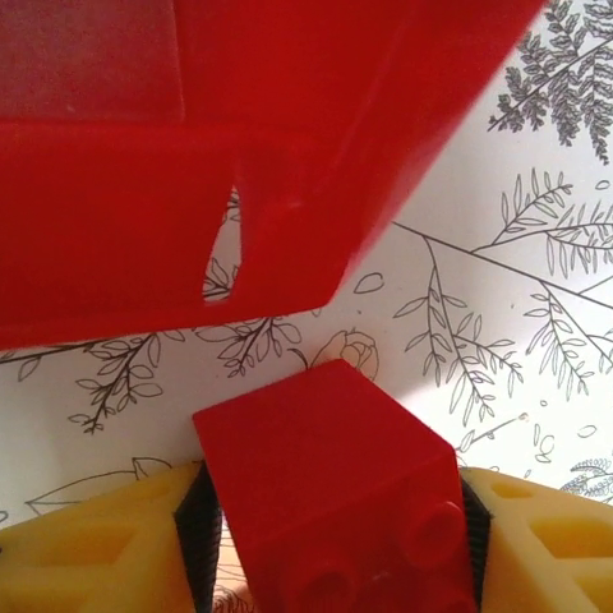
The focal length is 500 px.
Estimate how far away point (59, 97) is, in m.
0.07
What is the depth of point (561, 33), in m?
0.11
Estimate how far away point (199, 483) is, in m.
0.08
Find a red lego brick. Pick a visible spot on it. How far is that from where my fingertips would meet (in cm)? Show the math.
Where the fingertips would meet: pixel (333, 489), depth ≈ 9.4 cm
Red lego brick: pixel (337, 488), depth ≈ 7.0 cm
Forward = object depth - fingertip depth = 7.0 - 9.4 = -2.4 cm
Right of the fingertips ≈ 0.0 cm
Down from the fingertips ≈ -0.9 cm
Total distance = √(forward² + right² + down²) = √((-2.4)² + 0.0² + (-0.9)²) = 2.6 cm
